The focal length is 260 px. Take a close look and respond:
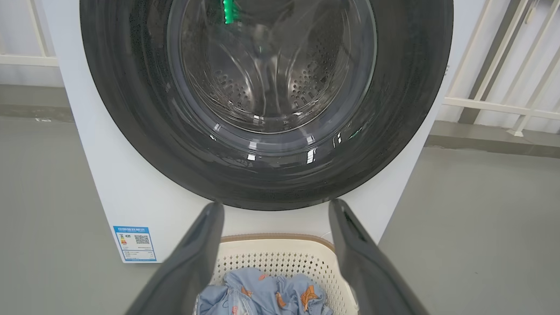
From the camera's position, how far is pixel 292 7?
373mm

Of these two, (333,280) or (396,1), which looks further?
(333,280)

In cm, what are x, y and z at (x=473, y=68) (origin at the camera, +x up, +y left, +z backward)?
(45.3, -98.4, -131.4)

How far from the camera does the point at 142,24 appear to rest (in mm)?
328

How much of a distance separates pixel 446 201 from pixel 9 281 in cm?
122.0

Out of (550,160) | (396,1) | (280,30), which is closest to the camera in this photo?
(396,1)

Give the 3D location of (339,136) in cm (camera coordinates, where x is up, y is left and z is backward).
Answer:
(3.4, -9.8, -44.0)

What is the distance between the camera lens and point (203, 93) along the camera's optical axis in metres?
0.417

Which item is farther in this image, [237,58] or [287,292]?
[287,292]

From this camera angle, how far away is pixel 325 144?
0.449 metres

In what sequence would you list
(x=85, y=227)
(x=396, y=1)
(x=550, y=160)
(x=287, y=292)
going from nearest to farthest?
(x=396, y=1) < (x=287, y=292) < (x=85, y=227) < (x=550, y=160)

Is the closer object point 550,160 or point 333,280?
point 333,280

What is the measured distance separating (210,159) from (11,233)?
1.902 feet

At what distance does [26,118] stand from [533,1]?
2.250m

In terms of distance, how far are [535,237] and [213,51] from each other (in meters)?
1.086

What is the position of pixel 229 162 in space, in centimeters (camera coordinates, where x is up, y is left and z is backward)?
(-0.8, 8.1, -43.1)

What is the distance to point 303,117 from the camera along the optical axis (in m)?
0.467

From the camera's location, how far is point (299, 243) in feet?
1.768

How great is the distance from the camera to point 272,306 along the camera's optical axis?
46.3cm

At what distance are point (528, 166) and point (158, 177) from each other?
1601 mm

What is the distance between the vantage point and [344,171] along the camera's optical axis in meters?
0.442

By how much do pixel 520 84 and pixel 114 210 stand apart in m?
1.795

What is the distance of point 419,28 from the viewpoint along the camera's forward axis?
33.5 centimetres
